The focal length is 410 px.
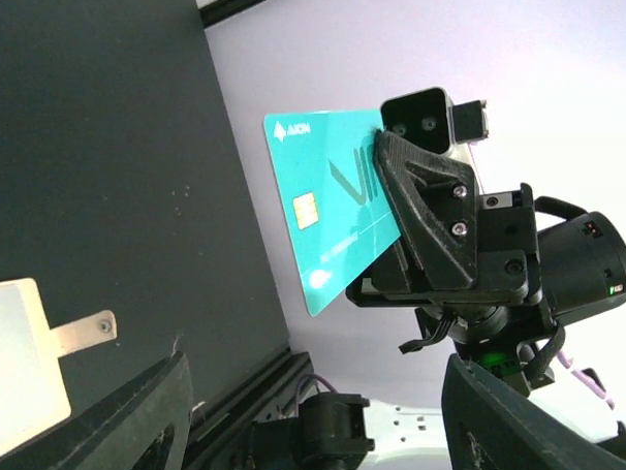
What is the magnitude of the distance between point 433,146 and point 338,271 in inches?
5.78

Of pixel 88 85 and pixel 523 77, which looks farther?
pixel 523 77

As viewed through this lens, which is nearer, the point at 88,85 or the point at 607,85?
the point at 88,85

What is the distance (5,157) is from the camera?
0.305 meters

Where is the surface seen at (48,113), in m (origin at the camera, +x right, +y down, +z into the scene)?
(-0.234, -0.108, 0.357)

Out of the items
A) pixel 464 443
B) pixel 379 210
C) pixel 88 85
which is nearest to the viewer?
pixel 464 443

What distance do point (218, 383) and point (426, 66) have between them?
64.7 cm

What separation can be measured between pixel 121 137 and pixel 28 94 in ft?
0.355

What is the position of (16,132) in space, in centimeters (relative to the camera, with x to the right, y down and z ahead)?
(-23.6, -8.1, 32.0)

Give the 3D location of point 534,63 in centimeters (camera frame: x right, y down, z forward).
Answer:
(38.9, -30.1, 70.6)

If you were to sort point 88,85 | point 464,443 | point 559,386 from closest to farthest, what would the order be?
1. point 464,443
2. point 559,386
3. point 88,85

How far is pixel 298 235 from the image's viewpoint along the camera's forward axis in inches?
4.19

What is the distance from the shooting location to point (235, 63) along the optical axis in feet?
2.775

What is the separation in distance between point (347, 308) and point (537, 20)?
24.32 inches

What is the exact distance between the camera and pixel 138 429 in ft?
0.231

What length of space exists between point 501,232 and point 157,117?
18.28 inches

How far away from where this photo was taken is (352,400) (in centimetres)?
46.2

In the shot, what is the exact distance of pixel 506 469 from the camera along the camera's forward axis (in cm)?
6.6

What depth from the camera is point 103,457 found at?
0.197 ft

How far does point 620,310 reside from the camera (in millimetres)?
668

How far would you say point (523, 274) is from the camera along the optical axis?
0.182 m

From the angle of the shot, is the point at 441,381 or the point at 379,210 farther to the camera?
the point at 441,381

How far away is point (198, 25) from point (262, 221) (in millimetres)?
390
